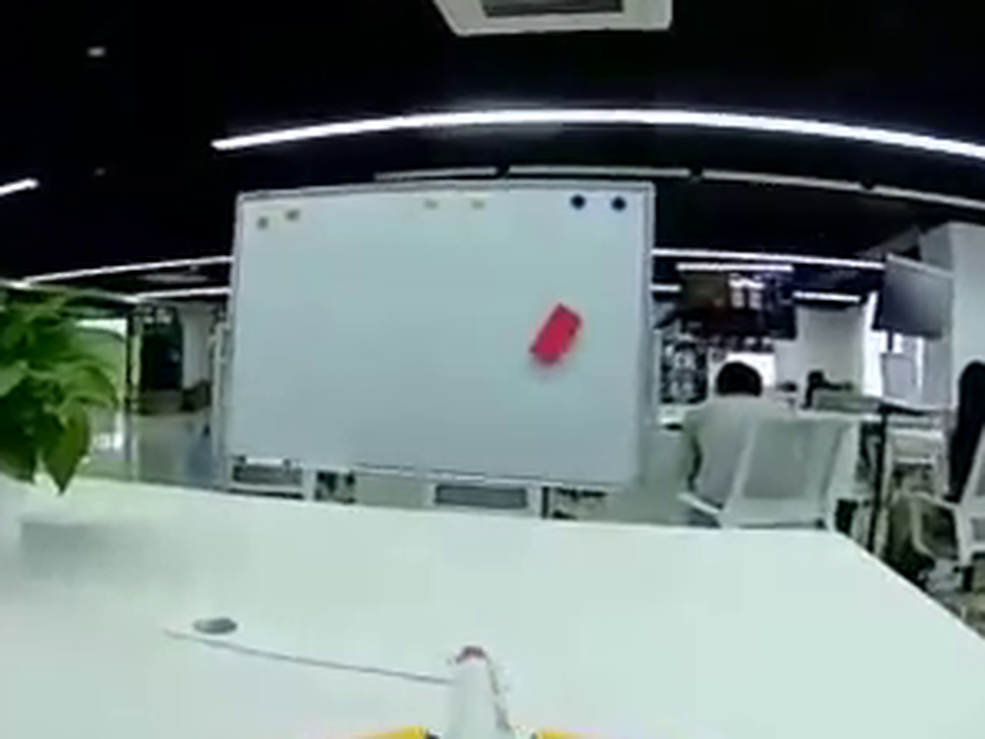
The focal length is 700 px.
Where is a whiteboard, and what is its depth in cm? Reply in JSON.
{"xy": [391, 304], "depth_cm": 147.7}
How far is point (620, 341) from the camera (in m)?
1.382
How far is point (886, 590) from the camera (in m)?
0.697
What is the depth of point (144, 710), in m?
0.420
